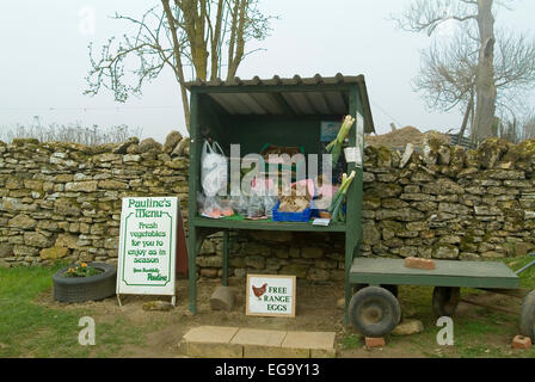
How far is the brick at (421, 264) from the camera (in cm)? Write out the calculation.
Endpoints: (403, 262), (435, 265)
Physical size ≈ 29.5 cm
Size in pixels = √((435 - 403)² + (265 - 262)²) = 32 px
Focal length ≈ 480 px
Distance = focal length × physical size / size in pixels = 480 × 29.5 / 32 = 442.5 cm
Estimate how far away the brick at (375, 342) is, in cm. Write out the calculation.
Endpoints: (365, 342), (385, 342)
Physical size ≈ 17.9 cm
Size in pixels = 385 - 365 = 20 px
Distance = focal length × physical size / size in pixels = 480 × 17.9 / 20 = 429.6 cm
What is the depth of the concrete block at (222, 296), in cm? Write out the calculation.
Endpoints: (209, 298), (235, 298)
Physical size ≈ 28.7 cm
Size in pixels = 235 - 209 = 26 px
Distance = focal length × physical size / size in pixels = 480 × 28.7 / 26 = 529.8 cm
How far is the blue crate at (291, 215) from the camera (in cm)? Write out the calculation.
Endpoints: (272, 210), (310, 217)
Physical size ≈ 39.9 cm
Size in pixels = √((310 - 272)² + (217 - 210)²) = 39 px
Distance = focal length × physical size / size in pixels = 480 × 39.9 / 39 = 491.1 cm
